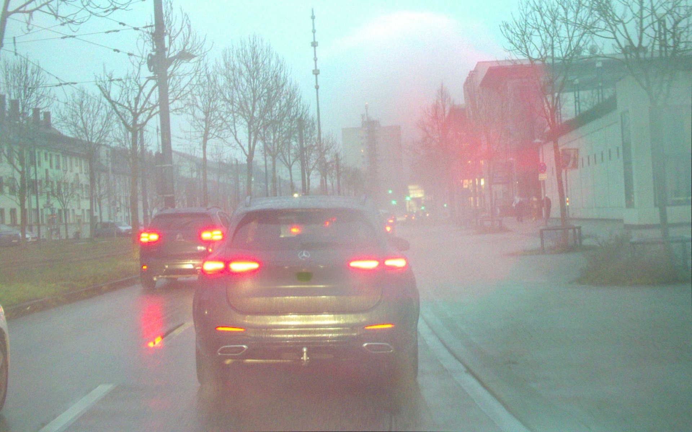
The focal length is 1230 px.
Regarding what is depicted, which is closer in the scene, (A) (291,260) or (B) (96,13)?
(A) (291,260)

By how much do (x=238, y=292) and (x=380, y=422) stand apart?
144cm

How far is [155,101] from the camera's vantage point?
33453mm

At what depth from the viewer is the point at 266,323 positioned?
9307 mm

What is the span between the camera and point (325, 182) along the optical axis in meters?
9.37

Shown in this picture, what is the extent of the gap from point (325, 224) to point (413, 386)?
1383 mm

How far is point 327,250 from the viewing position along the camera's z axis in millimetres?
9405

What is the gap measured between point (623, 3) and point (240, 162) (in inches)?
527

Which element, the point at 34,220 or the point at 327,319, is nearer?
the point at 327,319

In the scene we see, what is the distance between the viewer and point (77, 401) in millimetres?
10029

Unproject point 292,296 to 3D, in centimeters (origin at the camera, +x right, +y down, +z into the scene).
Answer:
(-39, 64, 934)

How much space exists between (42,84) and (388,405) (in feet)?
177

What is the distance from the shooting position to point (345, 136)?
30.9ft

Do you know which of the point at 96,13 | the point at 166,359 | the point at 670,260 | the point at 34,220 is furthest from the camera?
the point at 34,220

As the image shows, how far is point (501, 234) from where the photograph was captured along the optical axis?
30.7 feet

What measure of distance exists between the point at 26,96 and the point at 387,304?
2203 inches

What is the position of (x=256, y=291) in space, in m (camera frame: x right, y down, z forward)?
(-0.66, 0.60, 9.35)

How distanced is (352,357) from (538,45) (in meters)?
26.1

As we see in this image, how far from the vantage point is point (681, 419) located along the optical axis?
8.21 meters

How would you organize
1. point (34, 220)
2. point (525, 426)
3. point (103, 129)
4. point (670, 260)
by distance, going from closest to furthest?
point (525, 426) → point (670, 260) → point (34, 220) → point (103, 129)

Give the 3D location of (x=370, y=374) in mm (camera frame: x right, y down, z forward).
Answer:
(200, 1216, 9280)

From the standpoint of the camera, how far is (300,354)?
9.32 metres

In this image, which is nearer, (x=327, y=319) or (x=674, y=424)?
(x=674, y=424)
